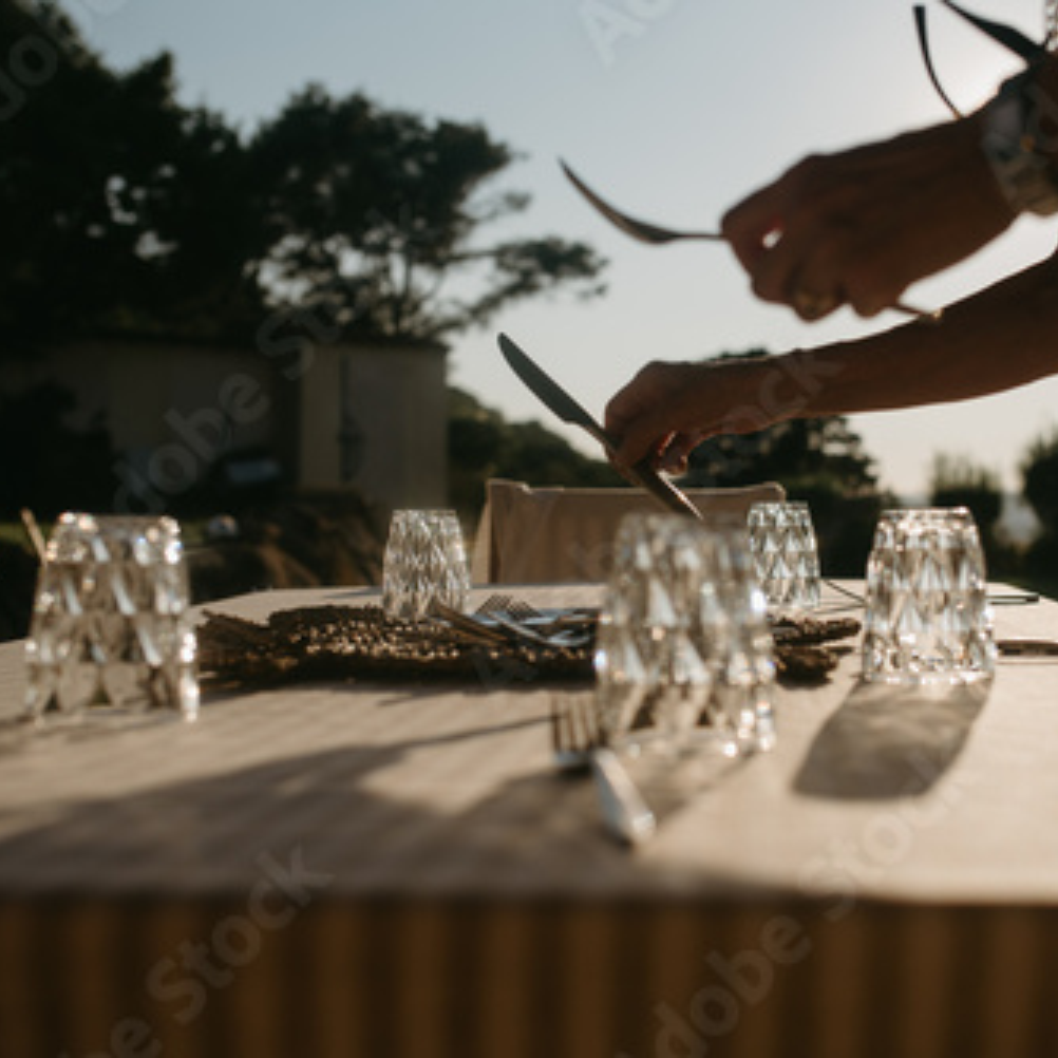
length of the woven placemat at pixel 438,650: 35.3 cm.
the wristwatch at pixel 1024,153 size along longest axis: 5.9 cm.
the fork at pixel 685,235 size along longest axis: 19.1 cm.
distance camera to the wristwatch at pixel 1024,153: 68.1 cm.
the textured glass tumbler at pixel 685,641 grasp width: 7.2 cm.
